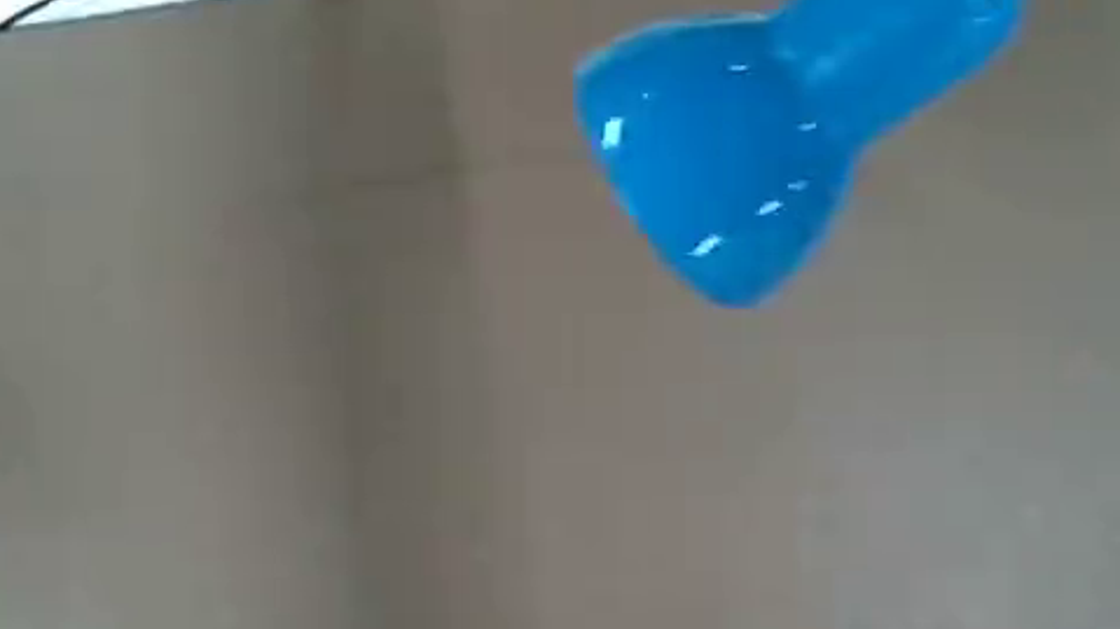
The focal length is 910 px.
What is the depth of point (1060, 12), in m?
0.600
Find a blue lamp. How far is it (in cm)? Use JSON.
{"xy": [730, 127], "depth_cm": 28.9}
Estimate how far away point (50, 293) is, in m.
0.613
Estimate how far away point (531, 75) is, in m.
0.608
